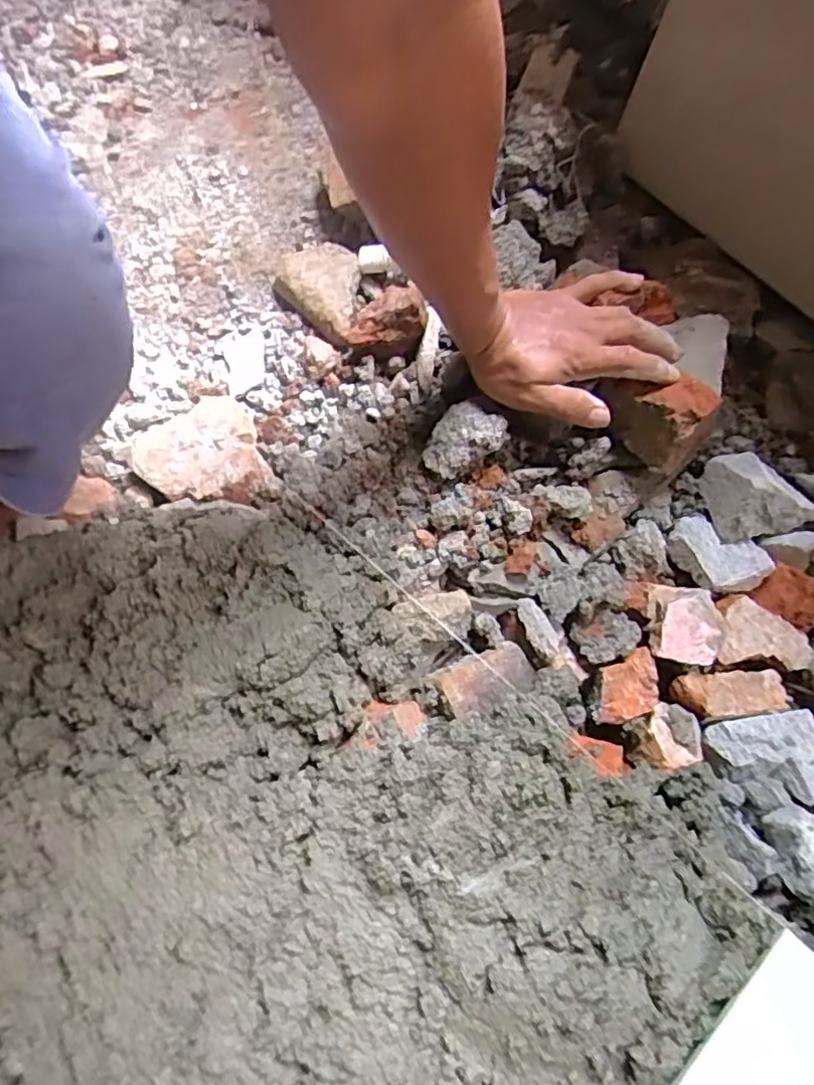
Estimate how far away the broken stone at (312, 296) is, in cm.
54.2
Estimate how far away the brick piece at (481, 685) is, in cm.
45.0
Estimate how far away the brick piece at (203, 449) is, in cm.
49.9
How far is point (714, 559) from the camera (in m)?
0.483
